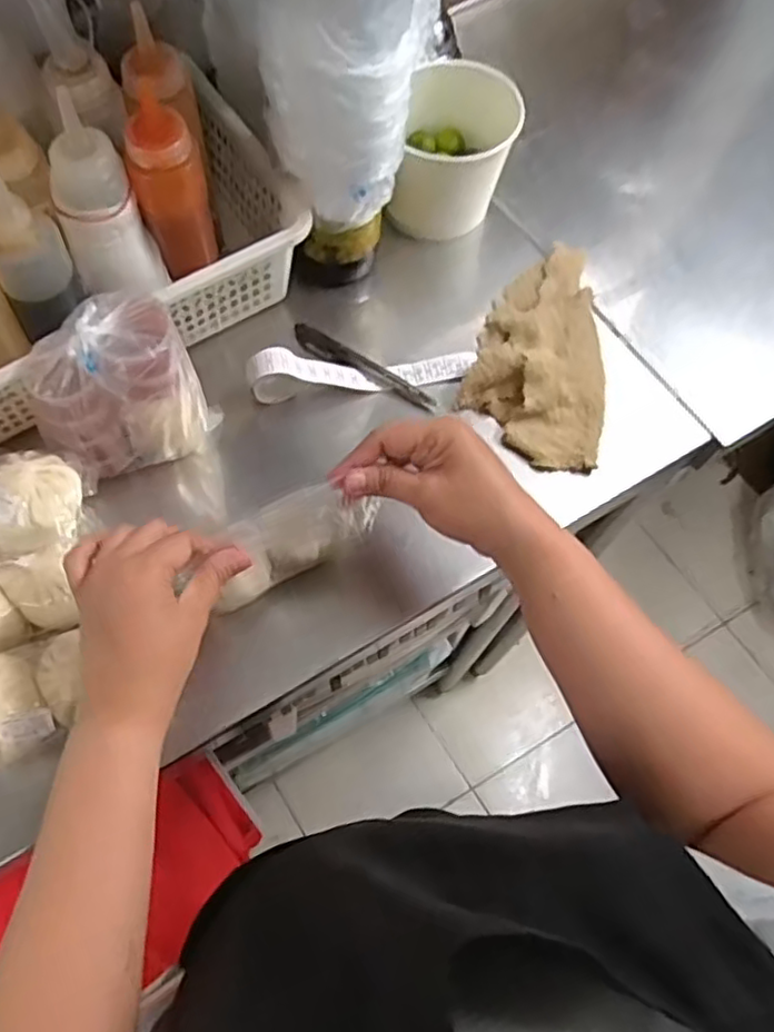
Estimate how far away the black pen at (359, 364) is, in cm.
55.2
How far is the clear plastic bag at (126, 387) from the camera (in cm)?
47.3
